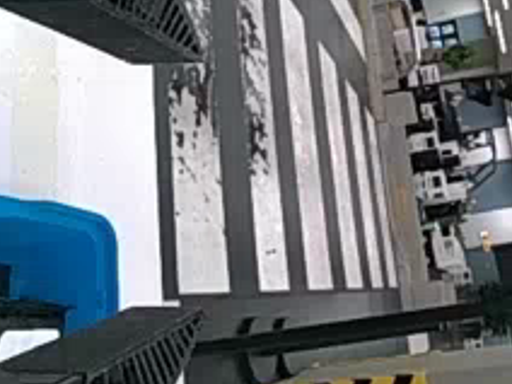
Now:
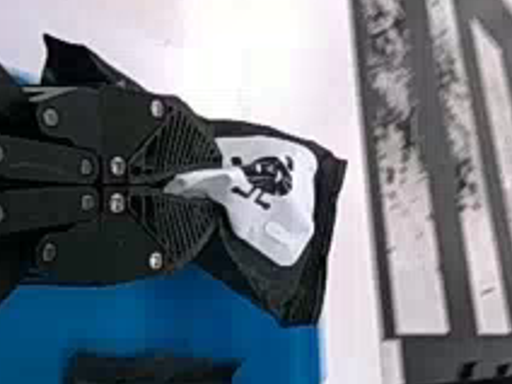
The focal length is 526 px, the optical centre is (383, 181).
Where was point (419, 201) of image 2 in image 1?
[209, 166]
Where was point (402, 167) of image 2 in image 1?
[193, 132]
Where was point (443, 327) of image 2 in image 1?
[224, 286]
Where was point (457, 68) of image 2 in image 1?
[259, 34]
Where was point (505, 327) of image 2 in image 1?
[286, 284]
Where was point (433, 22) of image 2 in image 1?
out of view
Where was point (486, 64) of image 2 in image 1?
[287, 31]
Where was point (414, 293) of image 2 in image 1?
[198, 254]
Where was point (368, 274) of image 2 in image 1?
[150, 266]
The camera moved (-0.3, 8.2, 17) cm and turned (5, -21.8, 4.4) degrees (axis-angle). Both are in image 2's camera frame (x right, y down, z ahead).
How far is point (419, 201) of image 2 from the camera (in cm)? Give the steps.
Same point in image 1: (209, 166)
Lens distortion: small
Corrected for the turn = (209, 166) rotated by (-5, 21.8, -4.4) degrees = (416, 217)
Disparity in y = 217 - 201 = 16 px
Pixels from centre = 217 - 181 = 36 px
Depth = (focal length × move down - pixels from centre × move ahead) / disparity = (526 × 8.2 - 36 × 17) / 16 = (4313.2 - 612) / 16 = 3701.2 / 16 = 231.3 cm
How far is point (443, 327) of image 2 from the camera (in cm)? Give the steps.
Same point in image 1: (224, 286)
Lens distortion: small
Corrected for the turn = (224, 286) rotated by (-5, 21.8, -4.4) degrees = (438, 334)
Disparity in y = 334 - 327 = 7 px, too small to triangulate
Estimated depth ≈ 218.0 cm
